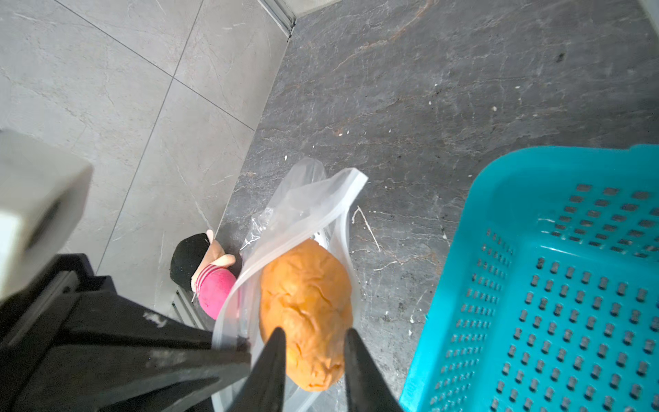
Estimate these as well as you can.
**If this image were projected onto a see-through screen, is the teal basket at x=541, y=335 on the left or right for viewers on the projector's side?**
Right

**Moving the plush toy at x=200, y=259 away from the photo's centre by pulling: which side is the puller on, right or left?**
Left

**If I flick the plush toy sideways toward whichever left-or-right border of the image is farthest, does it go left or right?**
Right

